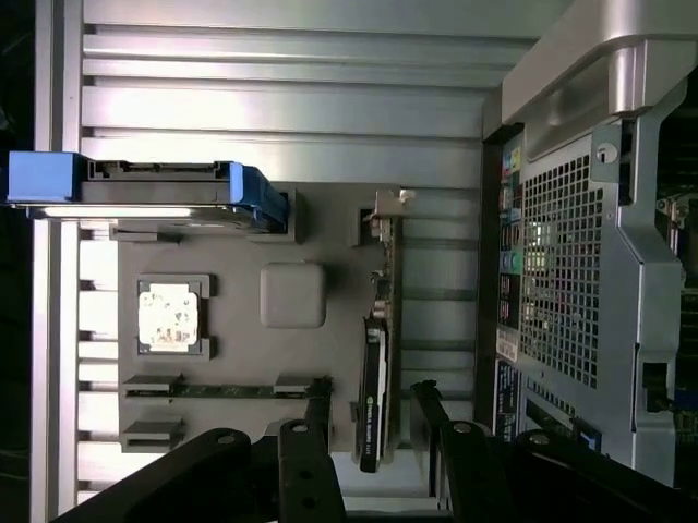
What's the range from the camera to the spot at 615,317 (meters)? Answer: Roughly 0.182 m.
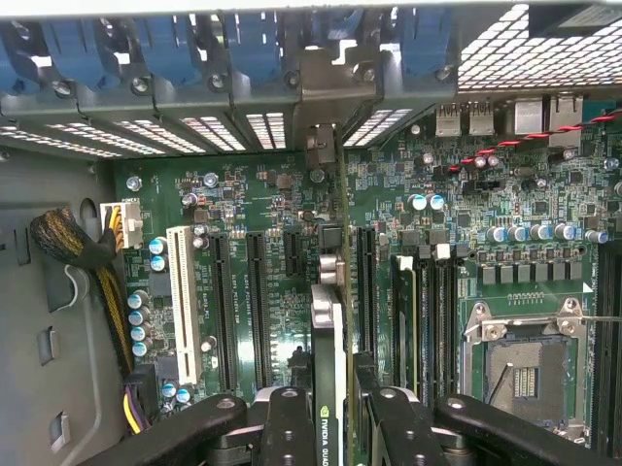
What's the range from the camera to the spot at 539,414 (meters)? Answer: Roughly 0.234 m.
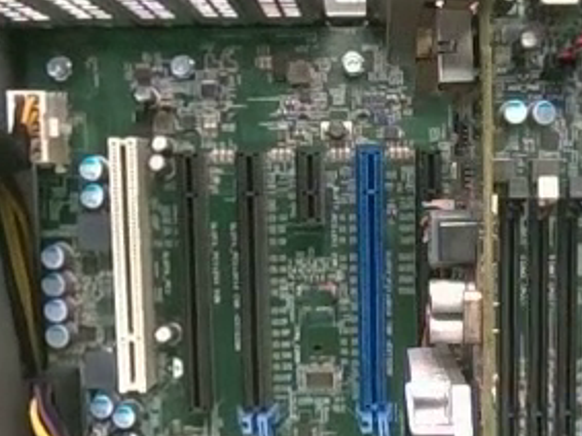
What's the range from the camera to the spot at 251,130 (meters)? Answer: Roughly 0.290 m.
